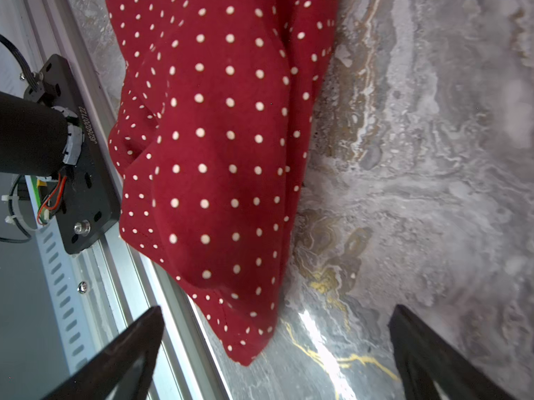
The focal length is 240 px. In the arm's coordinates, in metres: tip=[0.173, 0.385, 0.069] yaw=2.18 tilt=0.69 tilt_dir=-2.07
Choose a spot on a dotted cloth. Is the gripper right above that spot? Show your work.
Dotted cloth: pixel (227, 45)
Spot straight below the gripper: (306, 284)
Offset right in the image ≈ -0.017 m
Offset up in the image ≈ 0.108 m
Image right, in the arm's axes = (cos(yaw), sin(yaw)) = (cos(2.18), sin(2.18)) = (-0.572, 0.820)
Image up, in the arm's axes = (-sin(yaw), cos(yaw)) = (-0.820, -0.572)
Move = offset right × image right + offset up × image up = -0.017 × (-0.572, 0.820) + 0.108 × (-0.820, -0.572) = (-0.079, -0.076) m
Goal = tip + move = (0.173, 0.385) + (-0.079, -0.076) = (0.094, 0.309) m
Distance to move = √((-0.079)² + (-0.076)²) = 0.110 m
Lined up (within 0.02 m)? 0.110 ≥ 0.02, so no
